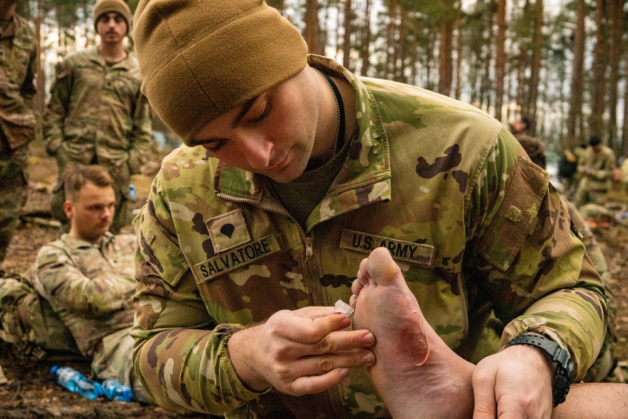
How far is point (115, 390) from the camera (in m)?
3.375
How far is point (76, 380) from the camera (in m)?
3.498
